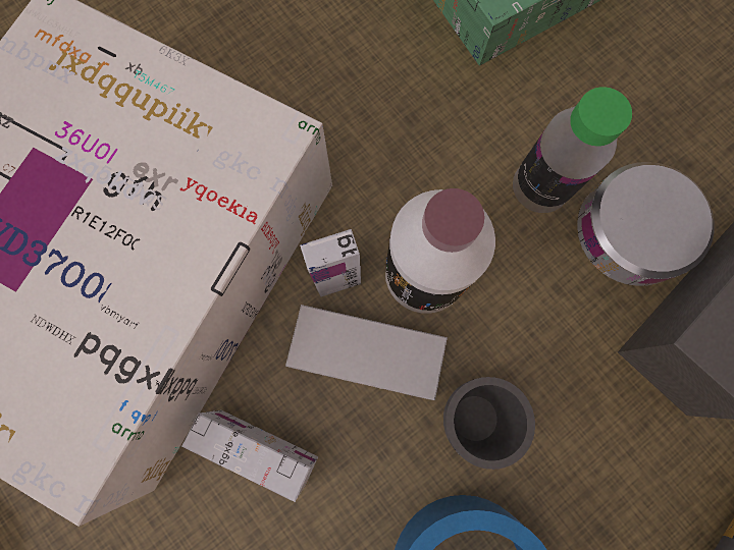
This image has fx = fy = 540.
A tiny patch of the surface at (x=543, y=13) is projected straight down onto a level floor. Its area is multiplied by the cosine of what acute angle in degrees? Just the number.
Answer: 90
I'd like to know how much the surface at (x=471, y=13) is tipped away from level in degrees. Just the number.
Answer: 90
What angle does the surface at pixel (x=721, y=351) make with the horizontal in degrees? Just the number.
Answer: 0
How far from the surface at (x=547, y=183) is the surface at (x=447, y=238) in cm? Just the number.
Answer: 13.2
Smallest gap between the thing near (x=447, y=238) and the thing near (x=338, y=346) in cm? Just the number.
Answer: 1.7
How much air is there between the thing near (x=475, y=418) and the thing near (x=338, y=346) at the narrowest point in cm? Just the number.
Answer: 0.7
